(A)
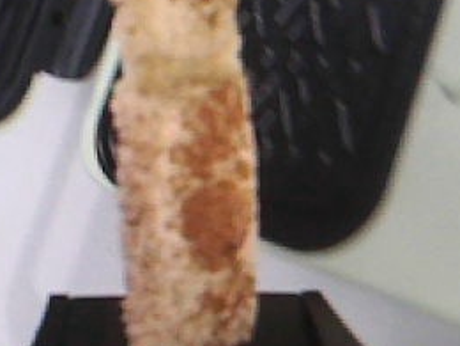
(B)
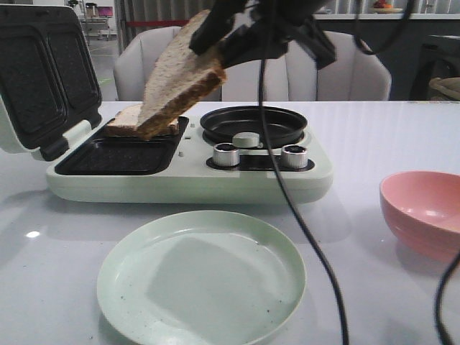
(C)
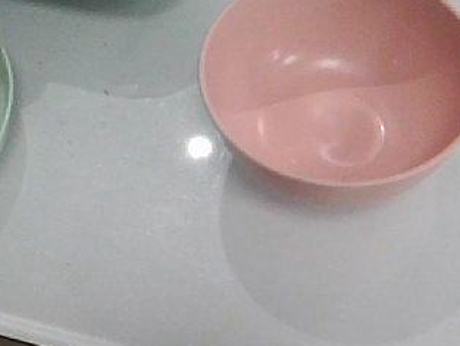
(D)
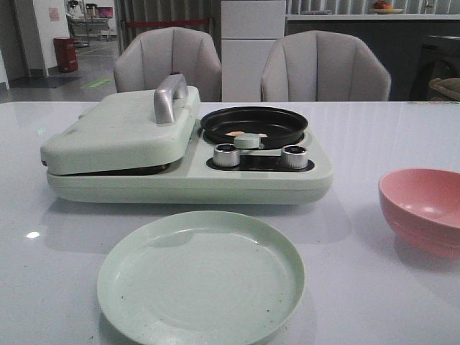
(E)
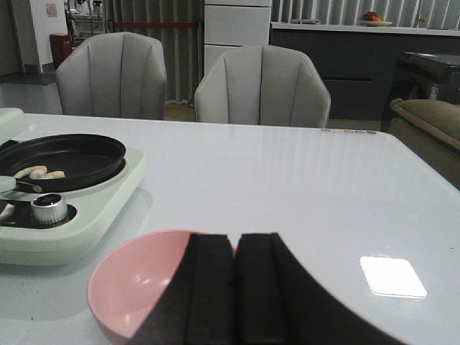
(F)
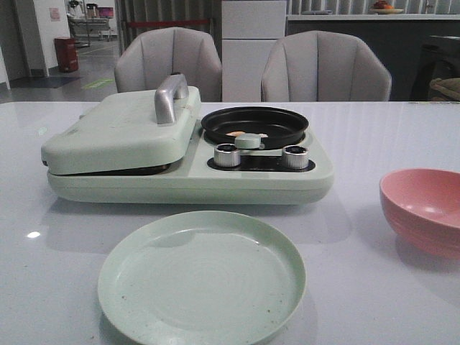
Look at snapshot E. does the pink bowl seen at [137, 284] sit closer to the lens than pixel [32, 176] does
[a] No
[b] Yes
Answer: [b]
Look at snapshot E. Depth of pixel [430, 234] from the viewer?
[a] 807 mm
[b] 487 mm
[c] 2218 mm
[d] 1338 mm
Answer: [b]
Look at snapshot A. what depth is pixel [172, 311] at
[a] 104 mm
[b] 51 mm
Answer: [a]
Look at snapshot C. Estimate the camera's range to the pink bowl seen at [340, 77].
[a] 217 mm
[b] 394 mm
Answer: [b]
